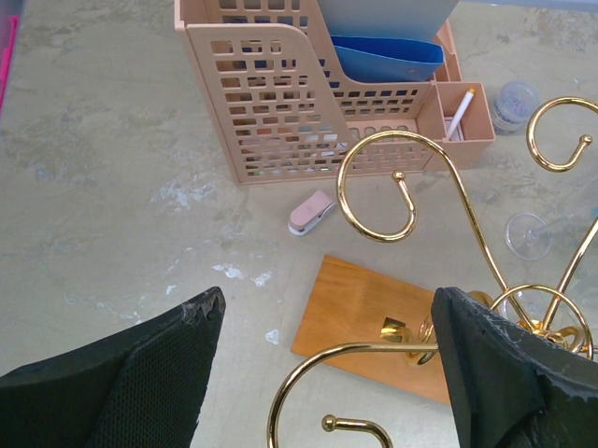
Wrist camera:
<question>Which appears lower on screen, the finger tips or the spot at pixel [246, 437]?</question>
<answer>The spot at pixel [246, 437]</answer>
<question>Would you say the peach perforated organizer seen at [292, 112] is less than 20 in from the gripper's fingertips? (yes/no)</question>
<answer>Yes</answer>
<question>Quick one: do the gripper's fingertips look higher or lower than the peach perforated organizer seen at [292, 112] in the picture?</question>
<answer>Lower</answer>
